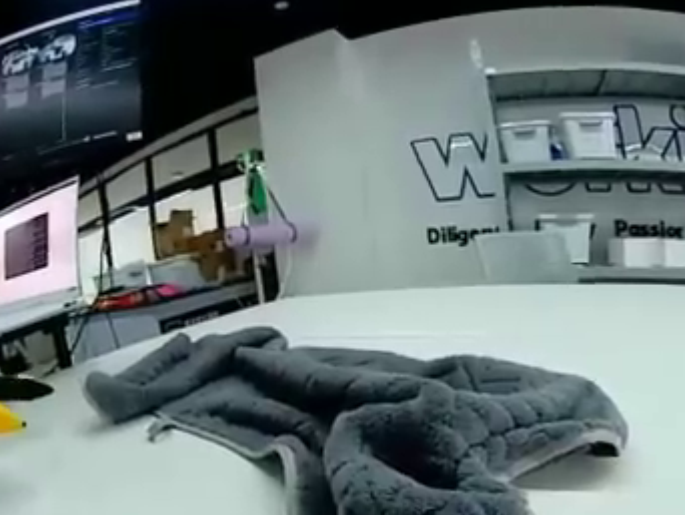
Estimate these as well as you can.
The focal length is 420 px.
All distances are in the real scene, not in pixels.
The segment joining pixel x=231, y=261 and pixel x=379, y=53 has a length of 192.5 cm.
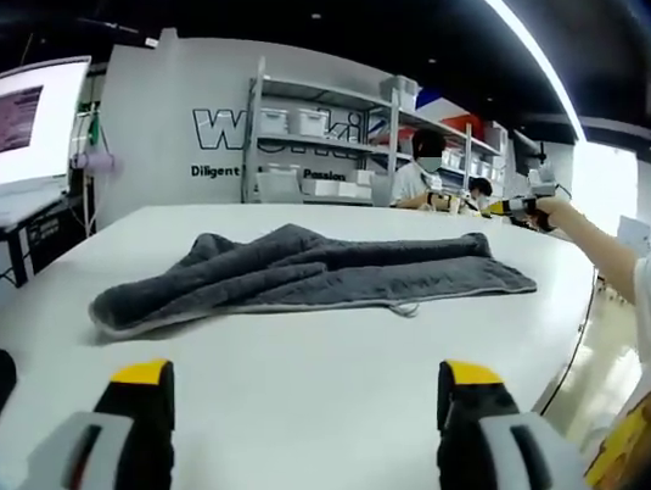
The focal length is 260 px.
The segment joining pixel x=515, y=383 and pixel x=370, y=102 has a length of 294.3 cm.
